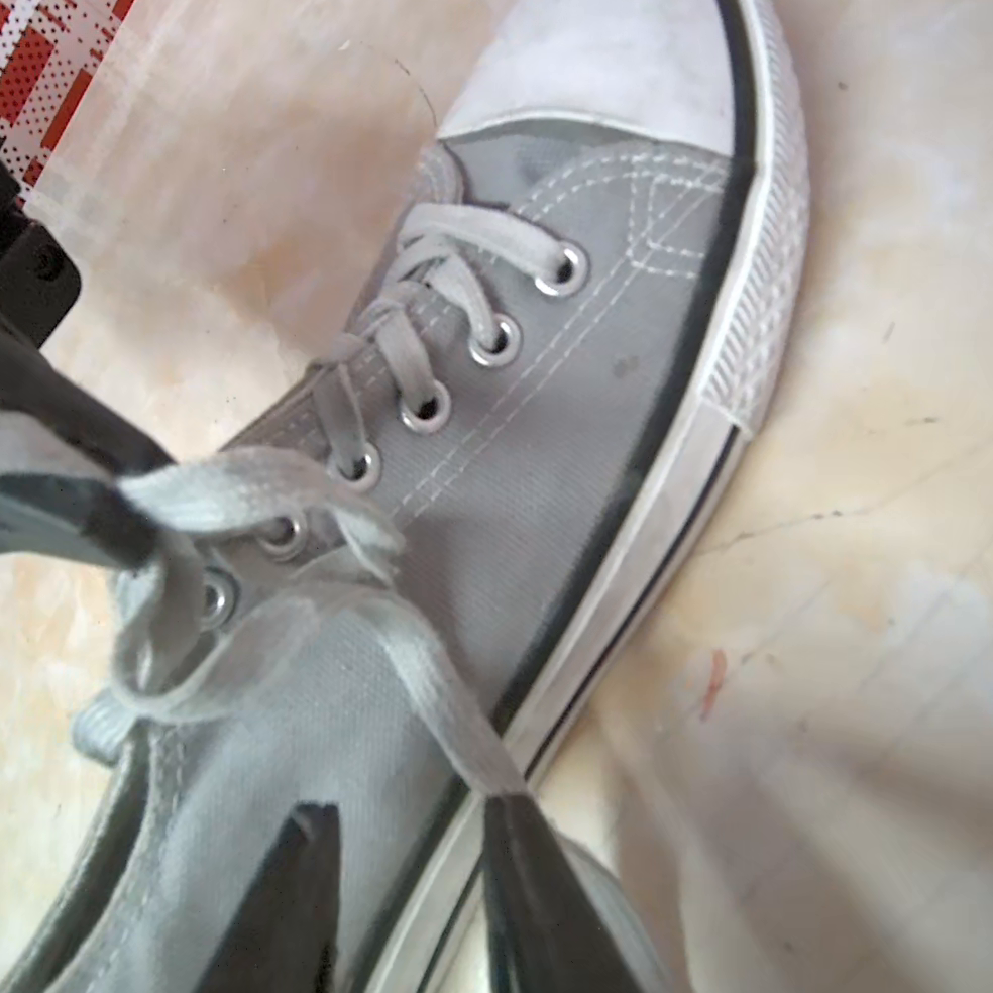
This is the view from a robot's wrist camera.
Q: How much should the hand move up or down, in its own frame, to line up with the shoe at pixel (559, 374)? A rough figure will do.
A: It's 5 centimetres up.
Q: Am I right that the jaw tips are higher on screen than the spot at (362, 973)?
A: Yes.
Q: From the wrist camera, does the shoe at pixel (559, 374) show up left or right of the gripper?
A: The answer is right.
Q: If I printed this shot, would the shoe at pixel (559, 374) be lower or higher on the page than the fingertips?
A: In the shot, the shoe at pixel (559, 374) appears higher than the fingertips.
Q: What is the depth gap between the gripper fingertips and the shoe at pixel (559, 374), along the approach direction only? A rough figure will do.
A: About 5 centimetres, forward only.
